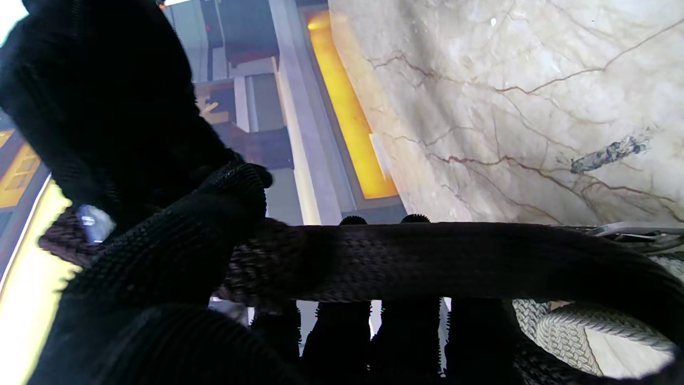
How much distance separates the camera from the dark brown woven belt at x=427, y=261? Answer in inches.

3.5 inches

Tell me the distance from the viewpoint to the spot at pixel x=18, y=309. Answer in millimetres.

405 millimetres

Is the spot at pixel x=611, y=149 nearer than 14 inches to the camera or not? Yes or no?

Yes

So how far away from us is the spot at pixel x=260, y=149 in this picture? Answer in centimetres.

58.5 centimetres

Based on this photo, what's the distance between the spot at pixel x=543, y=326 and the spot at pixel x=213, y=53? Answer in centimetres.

88.2 centimetres

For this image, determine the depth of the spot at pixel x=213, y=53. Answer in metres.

0.772 metres

